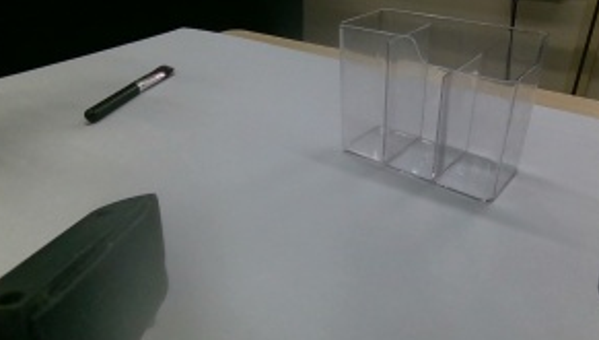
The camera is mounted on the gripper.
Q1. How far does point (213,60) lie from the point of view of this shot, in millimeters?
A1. About 577 millimeters.

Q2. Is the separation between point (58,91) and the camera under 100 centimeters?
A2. Yes.

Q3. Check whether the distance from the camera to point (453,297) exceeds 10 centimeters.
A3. Yes.

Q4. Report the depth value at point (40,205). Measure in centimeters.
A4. About 32.1 centimeters.

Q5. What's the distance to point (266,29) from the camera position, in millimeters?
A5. About 1381 millimeters.

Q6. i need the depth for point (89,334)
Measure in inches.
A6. About 2.6 inches.

